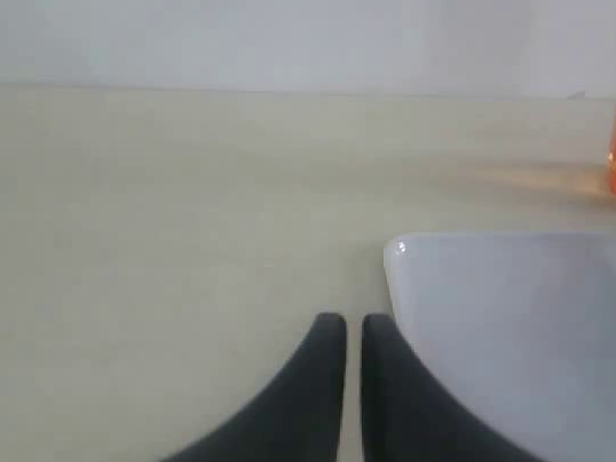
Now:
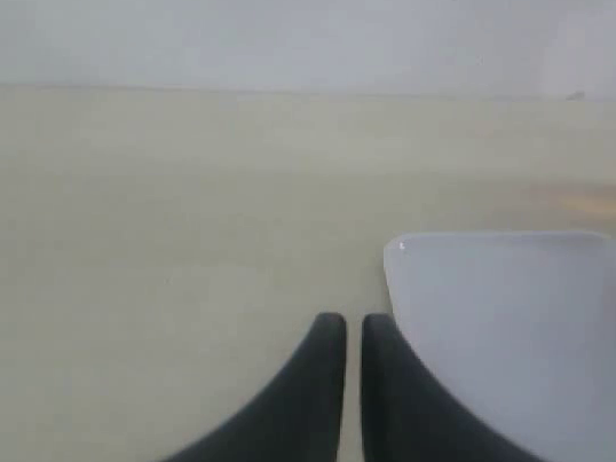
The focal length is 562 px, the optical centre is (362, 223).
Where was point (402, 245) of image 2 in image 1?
[402, 246]
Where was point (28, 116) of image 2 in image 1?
[24, 117]
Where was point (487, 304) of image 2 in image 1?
[486, 303]
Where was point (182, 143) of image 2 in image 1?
[179, 144]
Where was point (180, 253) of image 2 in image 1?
[178, 254]
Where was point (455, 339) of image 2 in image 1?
[454, 339]
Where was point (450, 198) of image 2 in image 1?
[448, 197]
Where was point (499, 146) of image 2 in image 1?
[497, 145]
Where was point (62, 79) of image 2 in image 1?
[58, 80]
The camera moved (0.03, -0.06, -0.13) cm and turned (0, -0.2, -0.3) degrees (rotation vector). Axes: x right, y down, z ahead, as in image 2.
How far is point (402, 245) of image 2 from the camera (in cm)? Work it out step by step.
Same point in image 1: (402, 246)
Lens distortion: small
Corrected for the turn = (402, 246) rotated by (0, 0.2, 0.3) degrees = (404, 246)
Disparity in x = 404 - 402 = 2 px, too small to triangulate
Estimated depth ~ 45.5 cm
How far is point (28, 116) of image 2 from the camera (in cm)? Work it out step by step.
Same point in image 1: (24, 117)
Lens distortion: small
Corrected for the turn = (24, 117) rotated by (0, 0.2, 0.3) degrees = (27, 115)
Disparity in x = 27 - 28 = -1 px, too small to triangulate
Estimated depth ~ 63.5 cm
